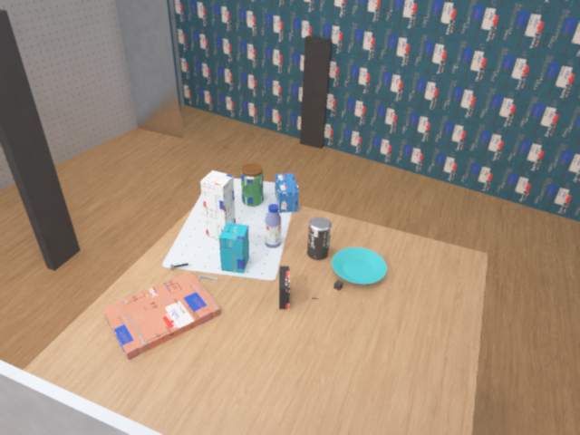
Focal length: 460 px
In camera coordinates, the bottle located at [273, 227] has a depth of 1.38 m.
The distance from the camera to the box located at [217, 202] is 1.36 m.
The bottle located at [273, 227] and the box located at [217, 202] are 0.18 m apart.
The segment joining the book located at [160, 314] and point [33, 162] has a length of 1.62 m.
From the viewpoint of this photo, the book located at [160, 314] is 1.17 m away.
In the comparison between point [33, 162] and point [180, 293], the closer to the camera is point [180, 293].
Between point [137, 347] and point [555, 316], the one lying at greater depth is point [555, 316].
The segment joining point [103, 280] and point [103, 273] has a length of 0.06 m.
